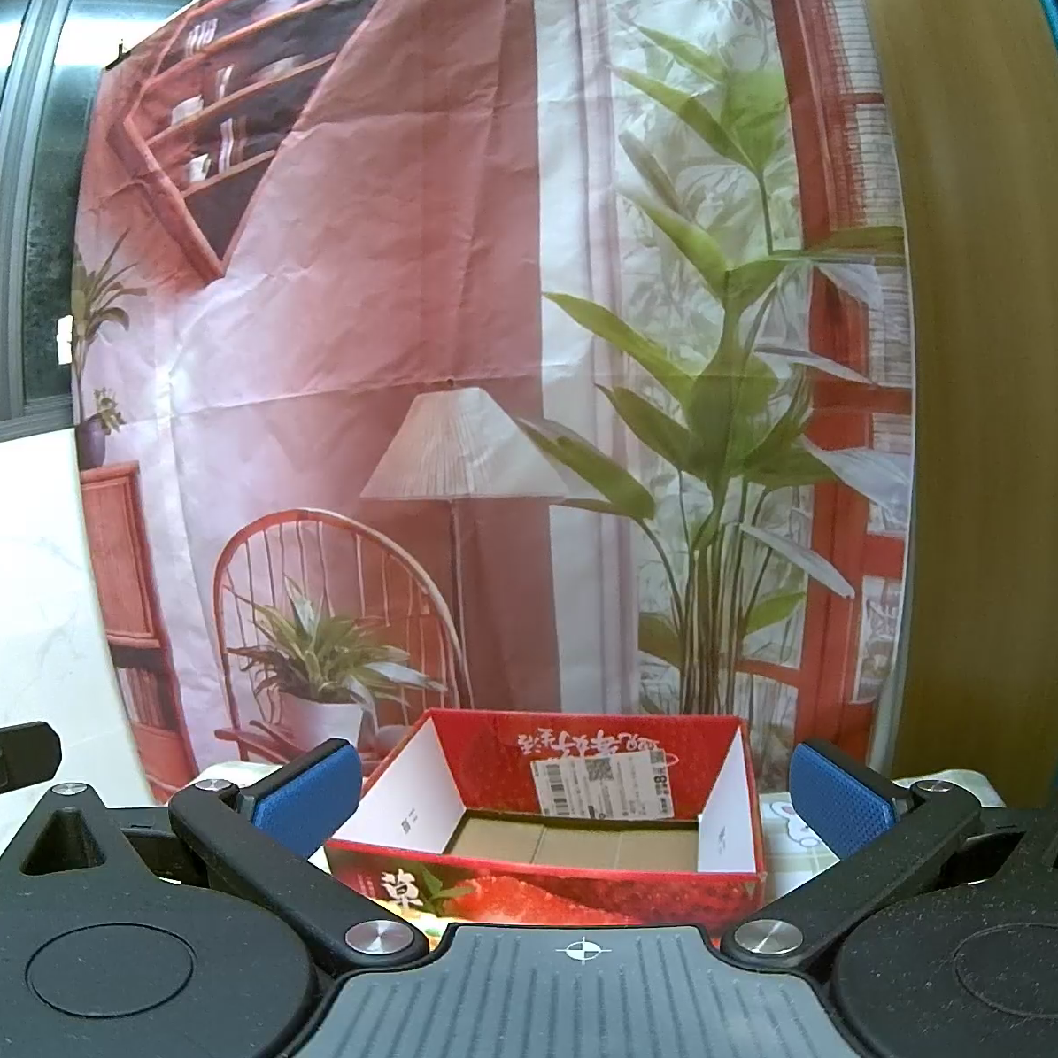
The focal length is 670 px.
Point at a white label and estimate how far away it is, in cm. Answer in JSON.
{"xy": [618, 786], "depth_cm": 61.8}
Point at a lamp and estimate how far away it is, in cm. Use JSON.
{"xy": [456, 446], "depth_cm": 70.6}
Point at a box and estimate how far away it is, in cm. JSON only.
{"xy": [490, 818], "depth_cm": 65.1}
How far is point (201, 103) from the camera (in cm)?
66.3
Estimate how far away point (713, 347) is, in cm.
63.7
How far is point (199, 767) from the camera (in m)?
0.967
